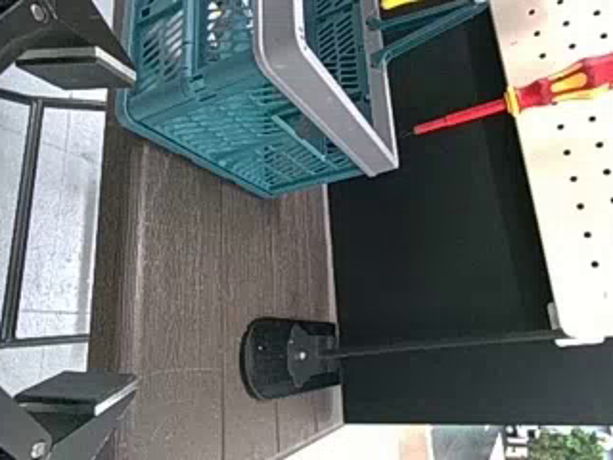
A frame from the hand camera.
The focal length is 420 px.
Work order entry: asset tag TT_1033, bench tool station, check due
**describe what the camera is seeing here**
A sideways view of a wood-look surface holding a teal plastic basket with a grey rim and a black-based stand, next to a white pegboard with a red and yellow screwdriver on it.

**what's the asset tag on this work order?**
The asset tag is TT_1033.

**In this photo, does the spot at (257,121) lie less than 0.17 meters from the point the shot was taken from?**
no

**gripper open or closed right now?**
Open

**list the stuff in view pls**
Plastic basket, screwdriver, pegboard, black stand base, gripper fingers

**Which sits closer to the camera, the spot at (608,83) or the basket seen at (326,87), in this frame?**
the basket seen at (326,87)

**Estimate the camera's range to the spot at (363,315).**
about 0.528 meters

